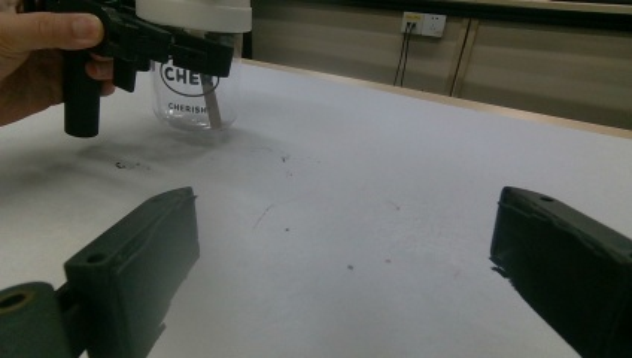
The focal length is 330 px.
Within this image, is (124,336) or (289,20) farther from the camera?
(289,20)

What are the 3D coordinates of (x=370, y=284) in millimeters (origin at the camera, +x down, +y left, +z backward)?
(54, -28, -167)

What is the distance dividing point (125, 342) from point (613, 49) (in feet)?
5.260

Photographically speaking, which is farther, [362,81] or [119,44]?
[362,81]

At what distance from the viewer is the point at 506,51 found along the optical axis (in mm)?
1272

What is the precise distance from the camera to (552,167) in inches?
10.81

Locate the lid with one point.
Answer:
[196,14]

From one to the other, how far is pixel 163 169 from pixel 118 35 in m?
0.098

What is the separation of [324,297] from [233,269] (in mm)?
51

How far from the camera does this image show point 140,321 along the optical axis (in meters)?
0.066

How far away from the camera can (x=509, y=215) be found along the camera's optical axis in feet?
0.283

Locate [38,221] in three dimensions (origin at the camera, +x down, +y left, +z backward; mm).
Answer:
(26, 171, -198)

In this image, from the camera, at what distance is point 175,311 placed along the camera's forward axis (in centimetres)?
15.0

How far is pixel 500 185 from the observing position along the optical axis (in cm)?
24.8

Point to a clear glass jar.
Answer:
[196, 93]

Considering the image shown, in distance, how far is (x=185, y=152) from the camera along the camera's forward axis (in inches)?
10.85

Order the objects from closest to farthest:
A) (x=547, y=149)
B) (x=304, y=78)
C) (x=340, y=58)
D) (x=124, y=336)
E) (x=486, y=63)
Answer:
(x=124, y=336) → (x=547, y=149) → (x=304, y=78) → (x=486, y=63) → (x=340, y=58)

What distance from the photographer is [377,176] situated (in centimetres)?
25.4

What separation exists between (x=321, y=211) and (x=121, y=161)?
0.170 metres
